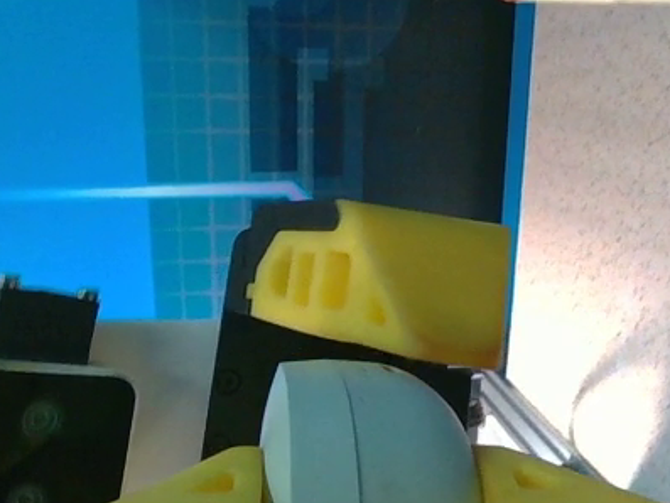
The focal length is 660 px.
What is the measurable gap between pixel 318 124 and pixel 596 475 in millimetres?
456

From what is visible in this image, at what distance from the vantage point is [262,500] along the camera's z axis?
0.076 metres

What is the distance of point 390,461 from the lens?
7.8 centimetres

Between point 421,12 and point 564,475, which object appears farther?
point 421,12

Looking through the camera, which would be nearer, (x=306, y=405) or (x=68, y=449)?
(x=306, y=405)

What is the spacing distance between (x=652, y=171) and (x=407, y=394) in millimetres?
483

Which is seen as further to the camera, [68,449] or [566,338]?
[566,338]

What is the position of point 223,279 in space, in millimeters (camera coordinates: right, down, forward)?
(-127, 32, 765)

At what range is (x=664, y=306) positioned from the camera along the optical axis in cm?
49.4

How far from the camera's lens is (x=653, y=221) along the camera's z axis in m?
0.501

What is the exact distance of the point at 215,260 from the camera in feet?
2.487

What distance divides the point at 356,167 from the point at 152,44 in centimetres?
25.5

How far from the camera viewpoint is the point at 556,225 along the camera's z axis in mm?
653

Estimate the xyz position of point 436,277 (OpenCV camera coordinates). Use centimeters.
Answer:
(1.7, 0.4, 10.8)

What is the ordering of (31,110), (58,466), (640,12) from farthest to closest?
(31,110)
(640,12)
(58,466)

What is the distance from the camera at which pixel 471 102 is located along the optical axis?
2.510 ft

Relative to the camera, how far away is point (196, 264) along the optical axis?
755mm

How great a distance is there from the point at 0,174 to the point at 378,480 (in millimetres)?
720

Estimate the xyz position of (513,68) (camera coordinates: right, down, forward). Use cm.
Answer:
(20.5, -21.0, 74.4)

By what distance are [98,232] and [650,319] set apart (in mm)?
555

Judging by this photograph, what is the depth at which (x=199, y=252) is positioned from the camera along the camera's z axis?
753 millimetres

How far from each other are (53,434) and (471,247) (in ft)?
0.335

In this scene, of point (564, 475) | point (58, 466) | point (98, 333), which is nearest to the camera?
point (564, 475)
